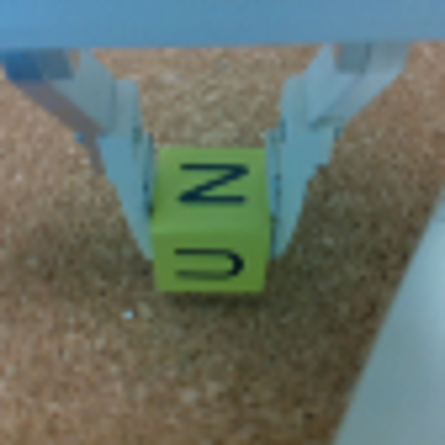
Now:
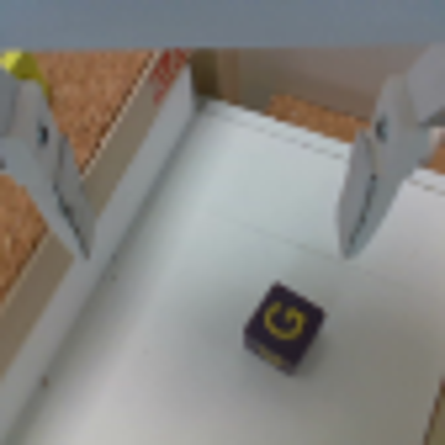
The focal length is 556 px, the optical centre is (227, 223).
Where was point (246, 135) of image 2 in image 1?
out of view
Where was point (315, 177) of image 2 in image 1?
out of view
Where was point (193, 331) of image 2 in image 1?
out of view
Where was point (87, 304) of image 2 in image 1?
out of view
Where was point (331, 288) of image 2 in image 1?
out of view
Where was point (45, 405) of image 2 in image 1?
out of view
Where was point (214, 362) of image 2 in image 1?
out of view
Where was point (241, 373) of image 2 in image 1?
out of view
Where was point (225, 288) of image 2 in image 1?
out of view
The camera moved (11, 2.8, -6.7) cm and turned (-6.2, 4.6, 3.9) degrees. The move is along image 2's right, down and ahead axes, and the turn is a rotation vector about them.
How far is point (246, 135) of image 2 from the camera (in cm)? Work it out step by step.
In image 1: out of view, so can't triangulate
Depth by eye ≈ 40.6 cm
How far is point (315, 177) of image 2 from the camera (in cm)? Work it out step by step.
In image 1: out of view, so can't triangulate
Depth by eye ≈ 38.9 cm
